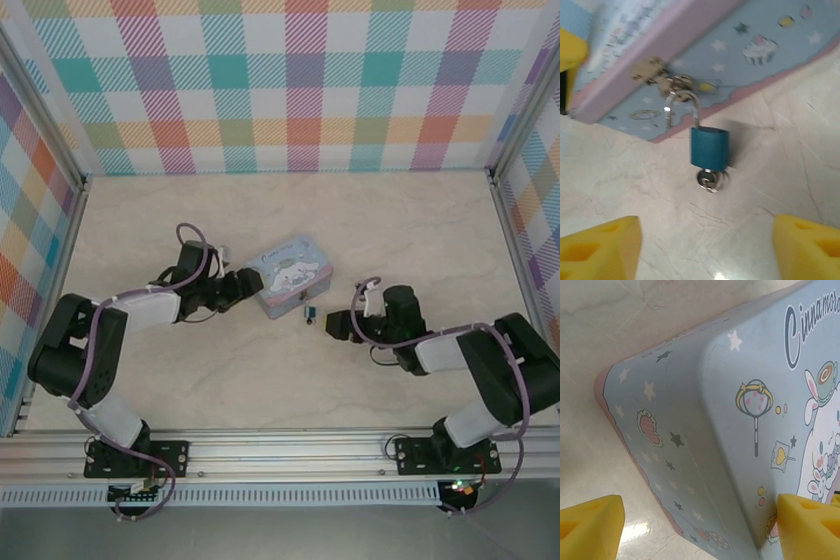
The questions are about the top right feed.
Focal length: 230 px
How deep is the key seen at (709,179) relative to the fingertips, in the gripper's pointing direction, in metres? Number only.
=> 0.049
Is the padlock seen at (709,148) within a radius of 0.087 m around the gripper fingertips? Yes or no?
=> yes
